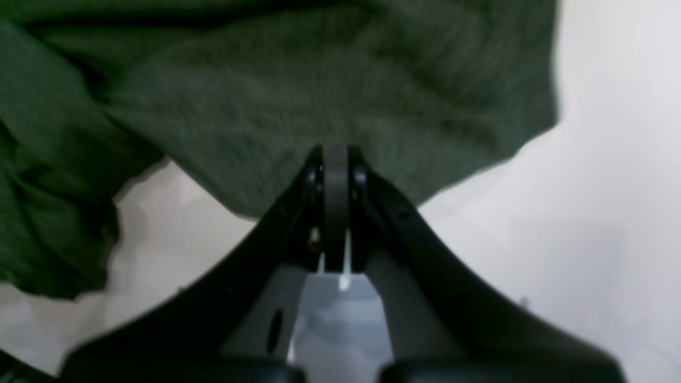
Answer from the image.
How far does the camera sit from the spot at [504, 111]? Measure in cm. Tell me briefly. Close to 12.9 cm.
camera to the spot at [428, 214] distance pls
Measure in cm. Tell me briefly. 14.3 cm from the camera.
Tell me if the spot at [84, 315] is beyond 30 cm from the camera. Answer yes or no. No
